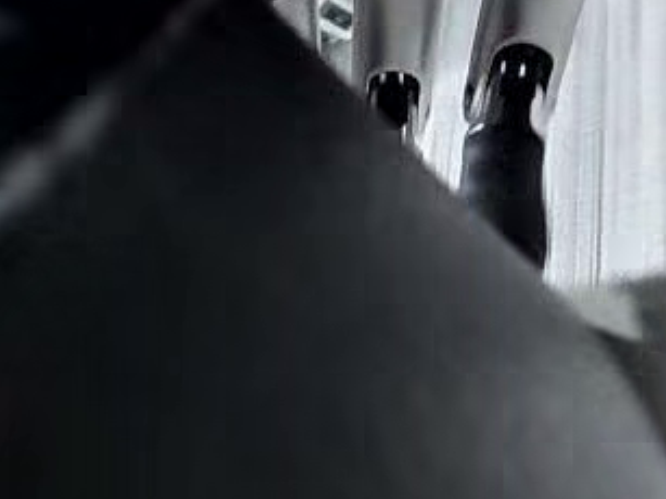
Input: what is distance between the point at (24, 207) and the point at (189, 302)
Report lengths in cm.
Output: 1.5 cm
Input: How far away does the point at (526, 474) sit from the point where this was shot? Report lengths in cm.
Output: 6.6 cm
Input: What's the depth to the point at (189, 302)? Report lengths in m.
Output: 0.054 m
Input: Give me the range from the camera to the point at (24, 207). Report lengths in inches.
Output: 2.1 in
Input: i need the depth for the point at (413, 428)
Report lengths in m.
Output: 0.060 m
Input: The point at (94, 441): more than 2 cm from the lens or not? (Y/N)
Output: Y
